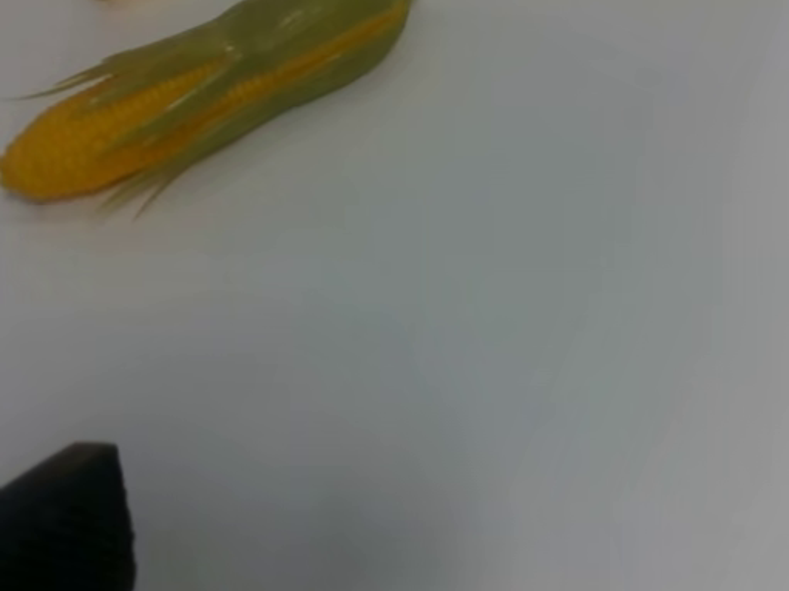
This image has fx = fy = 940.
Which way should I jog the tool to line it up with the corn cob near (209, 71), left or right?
left
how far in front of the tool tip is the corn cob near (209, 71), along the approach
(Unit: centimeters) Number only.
30.3
